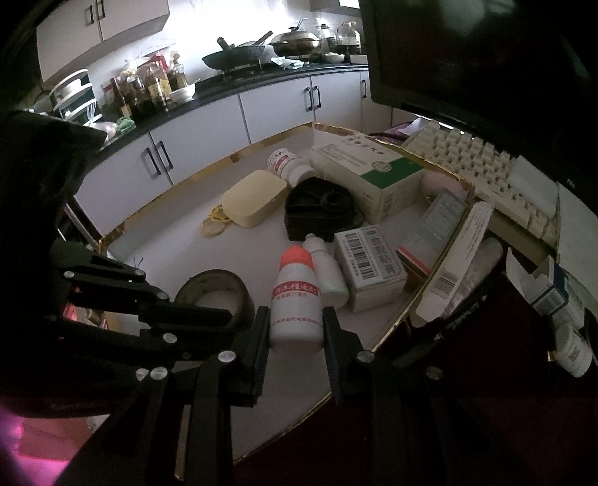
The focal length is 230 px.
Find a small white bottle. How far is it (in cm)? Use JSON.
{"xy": [295, 313], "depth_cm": 10.2}
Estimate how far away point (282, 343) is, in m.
0.10
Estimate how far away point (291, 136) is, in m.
0.27
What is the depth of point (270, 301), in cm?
16.0
